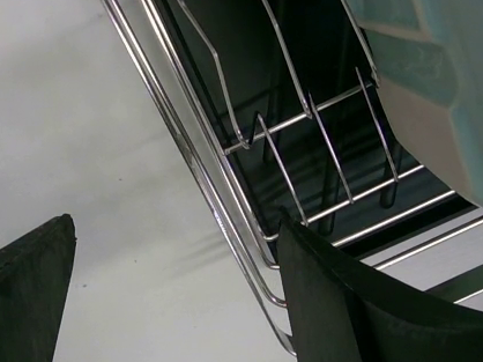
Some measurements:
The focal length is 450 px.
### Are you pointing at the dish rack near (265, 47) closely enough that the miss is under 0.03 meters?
no

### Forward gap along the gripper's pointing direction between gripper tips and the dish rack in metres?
0.15 meters

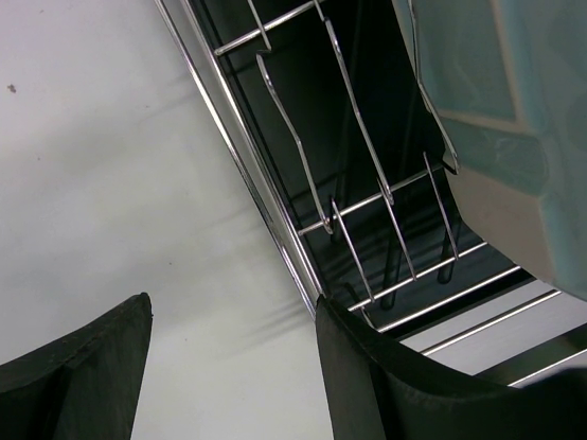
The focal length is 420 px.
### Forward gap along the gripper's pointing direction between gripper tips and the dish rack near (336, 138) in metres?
0.14 meters

